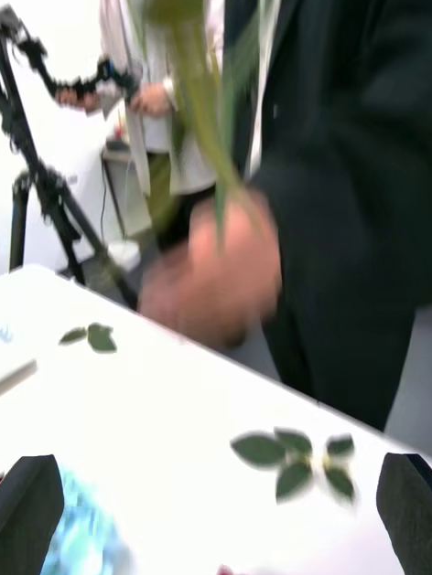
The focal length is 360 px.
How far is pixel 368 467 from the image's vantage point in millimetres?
431

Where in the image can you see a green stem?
(202,105)

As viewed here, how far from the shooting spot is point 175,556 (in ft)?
1.232

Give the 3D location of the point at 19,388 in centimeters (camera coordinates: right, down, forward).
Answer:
(-33.8, 17.3, 61.0)

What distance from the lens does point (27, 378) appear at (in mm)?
627

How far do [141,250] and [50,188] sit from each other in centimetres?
157.4

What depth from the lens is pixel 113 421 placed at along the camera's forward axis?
529 mm

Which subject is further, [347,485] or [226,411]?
[226,411]

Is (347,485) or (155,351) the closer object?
(347,485)

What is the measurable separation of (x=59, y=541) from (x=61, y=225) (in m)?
0.945

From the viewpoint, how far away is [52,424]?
21.13 inches

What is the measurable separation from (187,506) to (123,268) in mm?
2055

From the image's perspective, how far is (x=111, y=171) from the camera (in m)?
2.453

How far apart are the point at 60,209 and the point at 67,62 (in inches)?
59.08

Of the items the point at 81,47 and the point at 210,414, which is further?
the point at 81,47

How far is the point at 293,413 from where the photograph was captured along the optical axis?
50.7 centimetres

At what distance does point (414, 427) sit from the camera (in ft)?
4.041

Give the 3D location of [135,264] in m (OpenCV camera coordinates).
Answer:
(-0.541, -0.153, 2.400)
